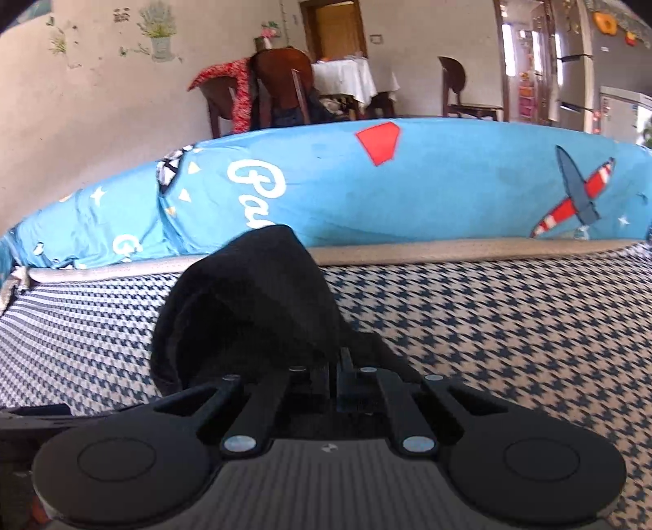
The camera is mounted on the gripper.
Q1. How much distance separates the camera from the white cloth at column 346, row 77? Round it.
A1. 147 cm

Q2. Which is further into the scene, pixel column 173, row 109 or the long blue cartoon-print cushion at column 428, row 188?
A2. Pixel column 173, row 109

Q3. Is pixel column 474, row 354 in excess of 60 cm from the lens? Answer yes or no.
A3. No

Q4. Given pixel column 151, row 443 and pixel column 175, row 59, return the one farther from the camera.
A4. Pixel column 175, row 59

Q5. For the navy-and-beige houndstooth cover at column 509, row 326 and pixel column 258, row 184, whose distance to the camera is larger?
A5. Pixel column 258, row 184

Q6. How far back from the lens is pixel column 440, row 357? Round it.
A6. 26 cm

